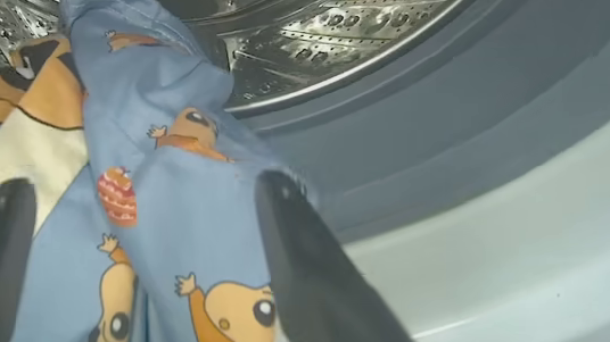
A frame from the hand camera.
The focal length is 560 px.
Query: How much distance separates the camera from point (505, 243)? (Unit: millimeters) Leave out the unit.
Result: 214
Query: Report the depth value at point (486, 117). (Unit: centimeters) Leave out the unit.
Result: 18
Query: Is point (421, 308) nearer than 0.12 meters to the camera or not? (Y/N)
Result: N
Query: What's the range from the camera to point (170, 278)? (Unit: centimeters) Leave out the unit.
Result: 12
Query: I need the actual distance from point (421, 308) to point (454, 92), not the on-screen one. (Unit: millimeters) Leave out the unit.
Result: 85
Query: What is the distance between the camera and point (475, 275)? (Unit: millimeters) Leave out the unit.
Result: 222
